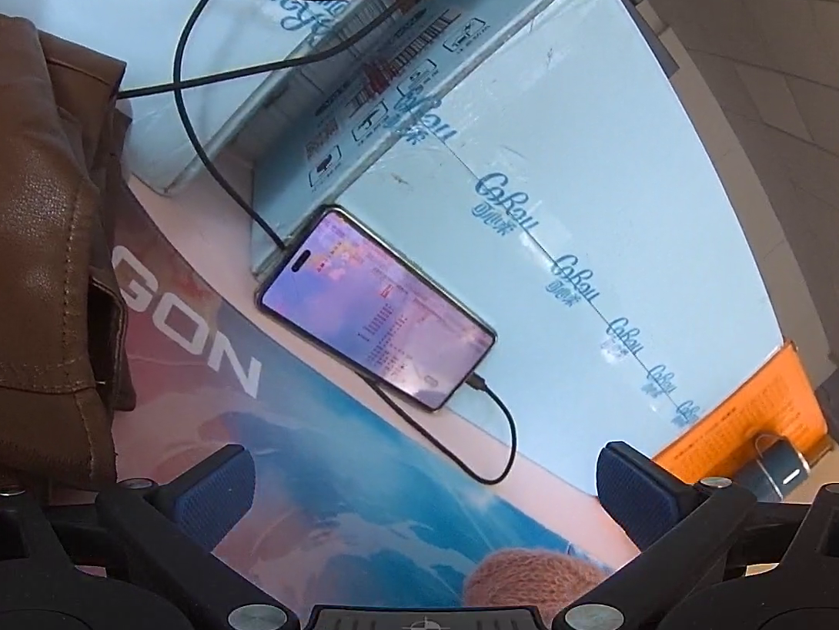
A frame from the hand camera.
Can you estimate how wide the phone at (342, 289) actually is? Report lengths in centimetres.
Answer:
Around 7.2 cm.
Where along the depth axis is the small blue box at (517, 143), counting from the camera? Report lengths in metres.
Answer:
Around 0.324 m.
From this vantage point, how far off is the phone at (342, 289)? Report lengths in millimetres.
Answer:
Around 333 mm.
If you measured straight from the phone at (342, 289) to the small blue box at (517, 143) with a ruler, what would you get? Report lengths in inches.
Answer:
Around 5.3 in.
